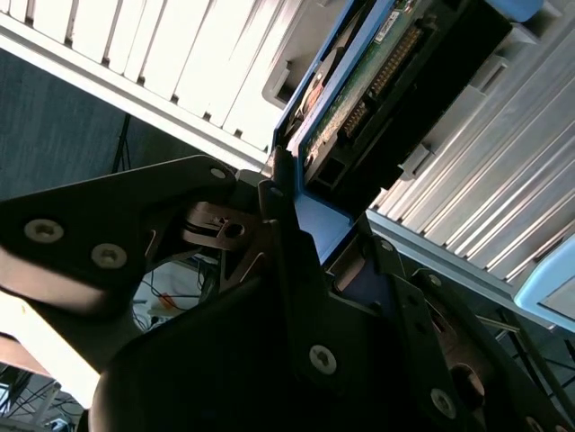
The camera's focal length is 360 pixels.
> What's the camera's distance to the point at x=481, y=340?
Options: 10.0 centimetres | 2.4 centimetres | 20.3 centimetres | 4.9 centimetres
10.0 centimetres
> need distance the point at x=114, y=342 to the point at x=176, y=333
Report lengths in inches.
0.5 inches
